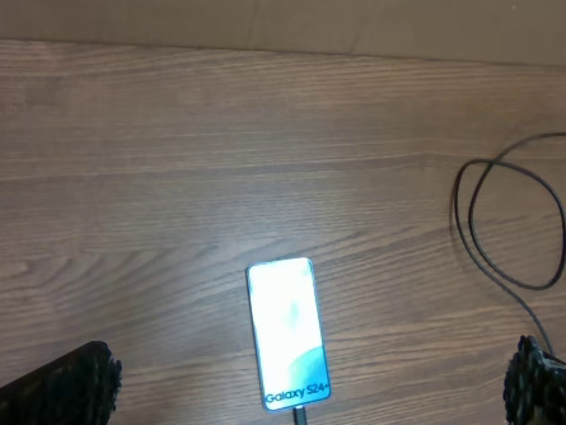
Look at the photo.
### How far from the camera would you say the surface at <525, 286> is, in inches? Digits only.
21.9

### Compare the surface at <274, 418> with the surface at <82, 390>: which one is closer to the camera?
surface at <82, 390>

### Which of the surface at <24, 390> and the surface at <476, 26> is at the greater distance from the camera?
surface at <476, 26>

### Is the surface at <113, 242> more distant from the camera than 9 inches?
yes

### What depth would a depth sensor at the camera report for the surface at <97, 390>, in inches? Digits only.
3.6

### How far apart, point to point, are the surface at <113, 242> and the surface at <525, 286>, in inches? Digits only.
21.3

